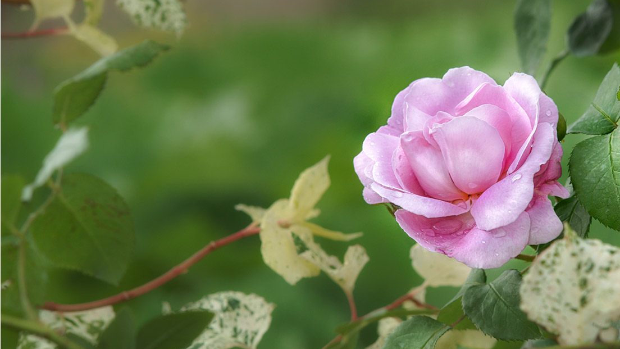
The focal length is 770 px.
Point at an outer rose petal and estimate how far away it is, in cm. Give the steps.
Position in the image: (467, 237)
Edges: (401, 227), (525, 244)
Span in the image = √((525 − 401)² + (244 − 227)²) = 125 px
Actual span ≈ 4.7 cm
Distance = focal length × actual span / span in the image = 770 × 4.7 / 125 = 29.0 cm
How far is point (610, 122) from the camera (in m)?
0.312
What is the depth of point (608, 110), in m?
0.316
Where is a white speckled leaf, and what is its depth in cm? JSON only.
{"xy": [598, 290], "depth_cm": 24.3}
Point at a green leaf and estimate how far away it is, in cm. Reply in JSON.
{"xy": [614, 174], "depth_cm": 29.6}
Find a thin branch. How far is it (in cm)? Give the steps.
Position in the image: (156, 280)
Edges: (44, 308), (259, 229)
Span in the image = √((259 − 44)² + (308 − 229)²) = 229 px
Actual span ≈ 10.5 cm
Distance = focal length × actual span / span in the image = 770 × 10.5 / 229 = 35.3 cm
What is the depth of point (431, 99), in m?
0.333
